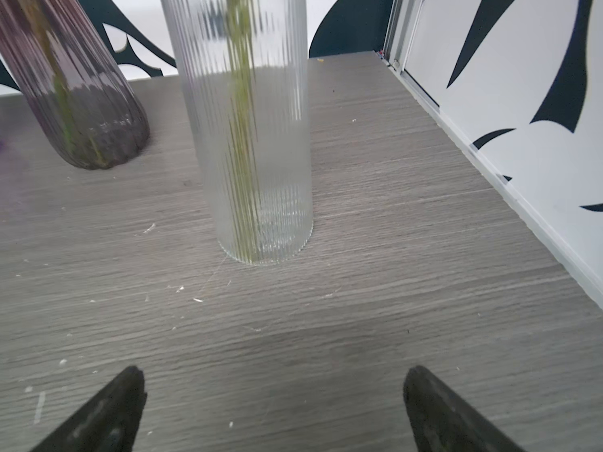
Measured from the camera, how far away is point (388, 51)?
1.611 feet

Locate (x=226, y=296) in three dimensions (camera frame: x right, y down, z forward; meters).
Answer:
(-0.058, 0.050, 0.203)

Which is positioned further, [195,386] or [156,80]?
[156,80]

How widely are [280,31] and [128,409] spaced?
16.3 centimetres

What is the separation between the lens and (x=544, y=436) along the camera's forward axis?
0.524 ft

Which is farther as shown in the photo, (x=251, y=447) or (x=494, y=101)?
(x=494, y=101)

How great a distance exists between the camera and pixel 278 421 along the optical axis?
0.16m

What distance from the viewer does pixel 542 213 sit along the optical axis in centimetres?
31.2

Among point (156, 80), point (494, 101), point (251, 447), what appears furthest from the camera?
point (156, 80)

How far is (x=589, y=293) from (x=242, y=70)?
275mm

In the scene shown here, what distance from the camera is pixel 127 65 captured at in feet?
1.39

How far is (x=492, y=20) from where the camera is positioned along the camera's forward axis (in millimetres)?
340

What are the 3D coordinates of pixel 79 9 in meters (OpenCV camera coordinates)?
(-0.197, -0.180, 0.224)

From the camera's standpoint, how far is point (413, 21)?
46.4cm

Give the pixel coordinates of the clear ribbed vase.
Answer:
(246, 125)

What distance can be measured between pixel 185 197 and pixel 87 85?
135 mm

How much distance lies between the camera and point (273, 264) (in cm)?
22.0

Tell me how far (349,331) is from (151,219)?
198 millimetres
